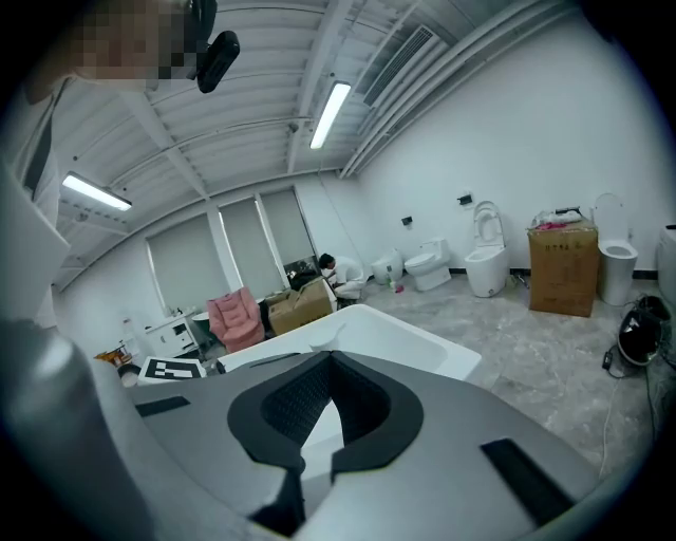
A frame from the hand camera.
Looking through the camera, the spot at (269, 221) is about 302.4 centimeters away.
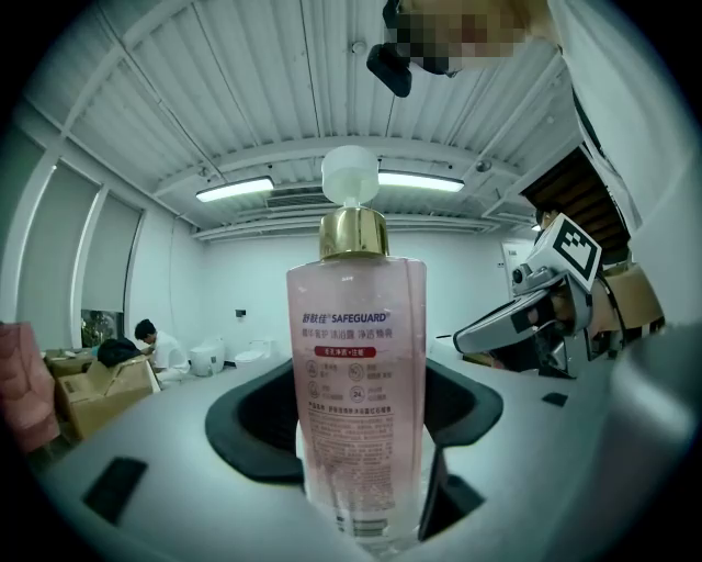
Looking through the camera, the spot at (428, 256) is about 297.0 centimeters away.
